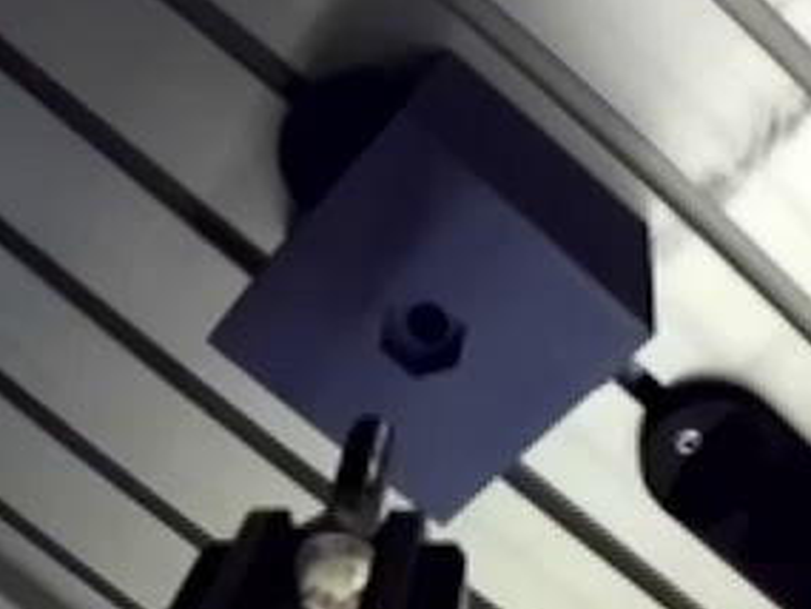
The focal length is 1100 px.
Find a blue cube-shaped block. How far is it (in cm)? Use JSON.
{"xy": [439, 314], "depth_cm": 24.9}
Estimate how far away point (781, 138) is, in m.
0.28
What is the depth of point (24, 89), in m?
0.29
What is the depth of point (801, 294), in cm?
31.2
